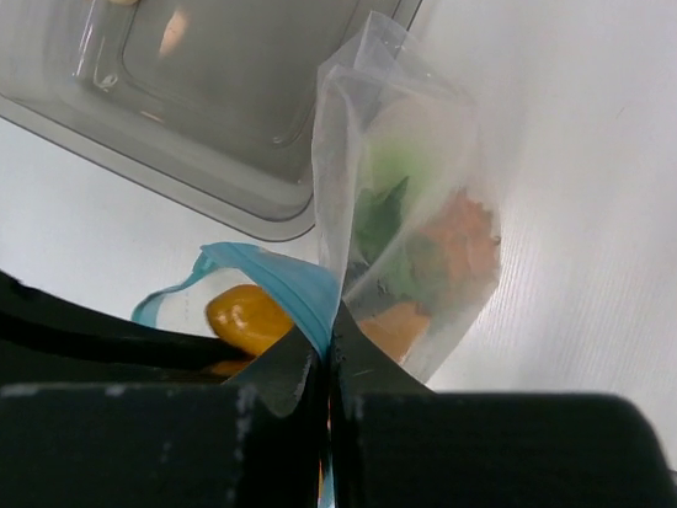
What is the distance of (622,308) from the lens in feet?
1.451

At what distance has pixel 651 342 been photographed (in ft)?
1.456

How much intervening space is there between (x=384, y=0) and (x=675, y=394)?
0.440 meters

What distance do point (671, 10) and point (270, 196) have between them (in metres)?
0.373

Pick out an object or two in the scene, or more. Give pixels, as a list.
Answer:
- zipper [286, 281]

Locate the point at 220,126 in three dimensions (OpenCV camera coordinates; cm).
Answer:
(-11.1, -12.1, 45.1)

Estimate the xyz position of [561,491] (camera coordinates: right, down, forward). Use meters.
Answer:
(0.015, 0.016, 0.032)

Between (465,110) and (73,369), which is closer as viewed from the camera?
(73,369)

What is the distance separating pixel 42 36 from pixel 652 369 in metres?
0.643

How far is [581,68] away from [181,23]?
35.7 centimetres

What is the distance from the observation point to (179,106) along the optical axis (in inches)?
17.79

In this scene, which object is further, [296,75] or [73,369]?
[296,75]

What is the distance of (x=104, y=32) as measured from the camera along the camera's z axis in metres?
0.449

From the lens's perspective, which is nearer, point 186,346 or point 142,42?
point 186,346

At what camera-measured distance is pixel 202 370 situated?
15.6 centimetres

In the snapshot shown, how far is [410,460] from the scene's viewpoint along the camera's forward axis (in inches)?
1.32

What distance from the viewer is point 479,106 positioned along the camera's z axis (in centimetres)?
43.2

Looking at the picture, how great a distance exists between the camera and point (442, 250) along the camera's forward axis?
43.4 cm
